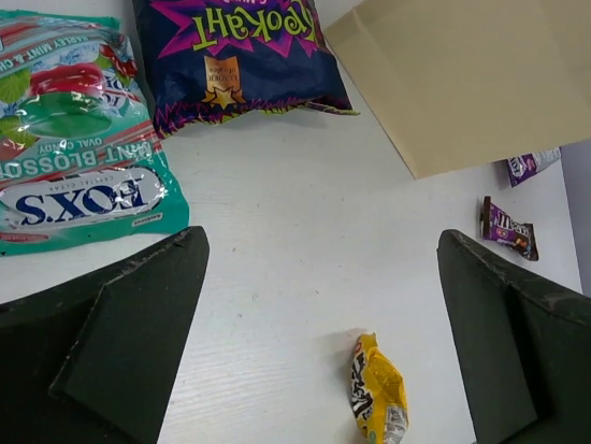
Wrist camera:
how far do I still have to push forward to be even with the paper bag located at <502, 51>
24 cm.
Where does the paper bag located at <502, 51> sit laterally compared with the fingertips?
15 cm to the right.
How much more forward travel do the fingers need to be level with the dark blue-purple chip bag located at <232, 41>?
21 cm.
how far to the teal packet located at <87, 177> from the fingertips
21 cm.
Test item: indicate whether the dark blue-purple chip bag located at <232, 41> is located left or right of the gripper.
Left.
